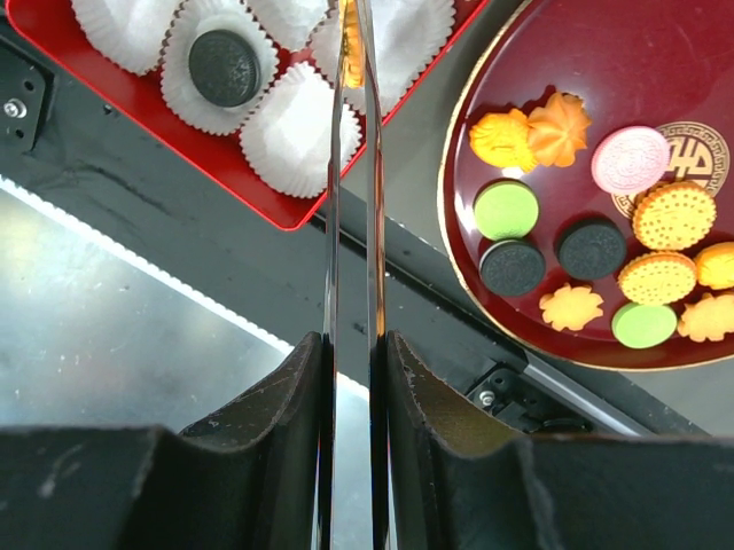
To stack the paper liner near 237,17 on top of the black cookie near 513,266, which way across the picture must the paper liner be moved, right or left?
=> right
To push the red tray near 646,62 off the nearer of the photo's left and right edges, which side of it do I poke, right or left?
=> left
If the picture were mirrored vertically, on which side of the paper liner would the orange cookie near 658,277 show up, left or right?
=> right
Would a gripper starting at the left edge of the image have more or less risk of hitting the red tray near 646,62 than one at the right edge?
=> less
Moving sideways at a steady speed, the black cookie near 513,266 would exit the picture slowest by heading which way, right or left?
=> left
